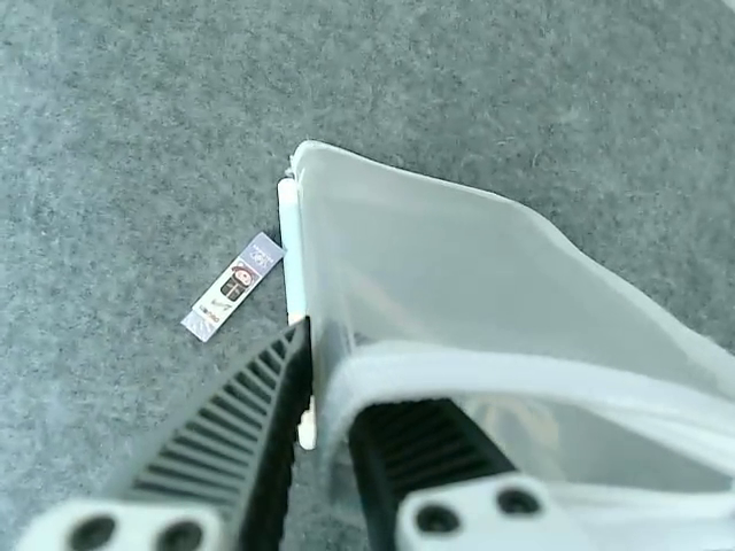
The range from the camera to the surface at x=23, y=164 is 245 millimetres.
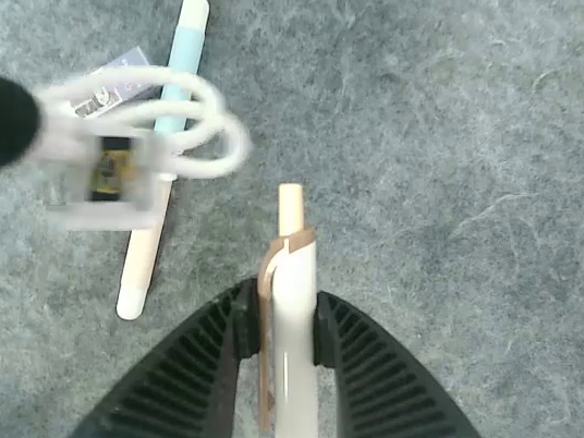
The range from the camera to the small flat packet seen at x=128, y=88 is 220 millimetres.
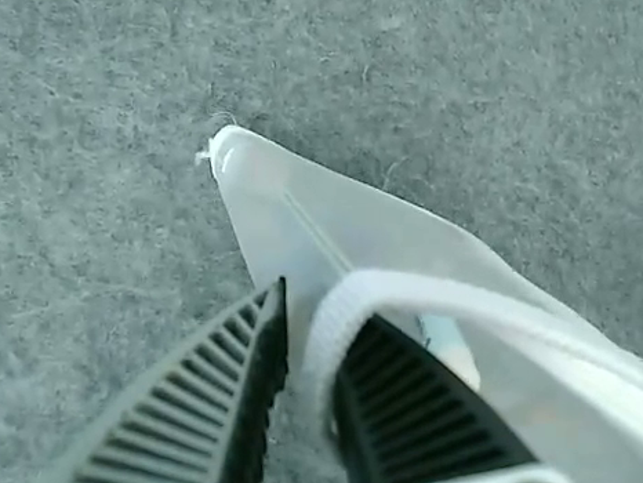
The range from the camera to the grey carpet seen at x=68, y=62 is 288 millimetres.
